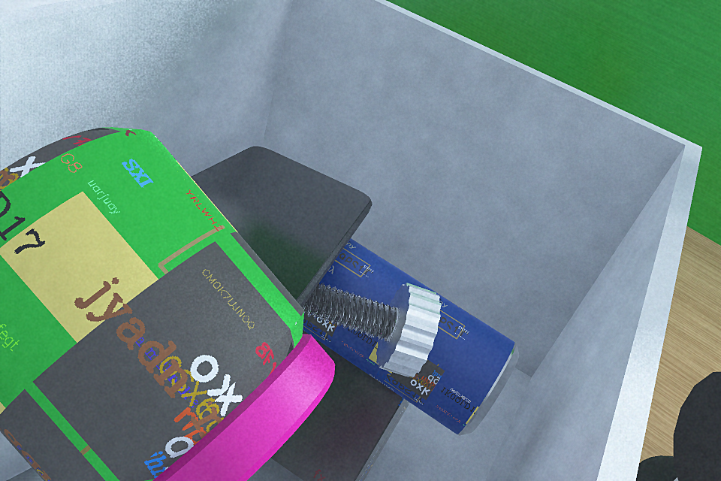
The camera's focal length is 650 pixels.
### At what distance from the camera does the spot at (308,442) appear, in cm? Reply in plain English.
Maybe 34 cm.

### Can you tell me which is farther away, the bolt @ (392,325) or the spot at (107,359)? Reply in plain English.
Looks like the bolt @ (392,325).

### I'm wondering how far the spot at (393,443) is from the bolt @ (392,325). (in cm) Reply in plain English.
About 19 cm.

### By how much does the camera's distance to the spot at (702,303) exceed its distance to the spot at (393,443), in cm? Reply in plain English.
Close to 25 cm.

### camera to the spot at (219,169) distance pls
(in cm) Reply in plain English.
It's about 32 cm away.

### Depth reading at the spot at (141,394), in cm? Reply in plain English.
Approximately 15 cm.

### Estimate the camera's range to the spot at (160,231). (in cm) Reply in plain English.
Around 16 cm.

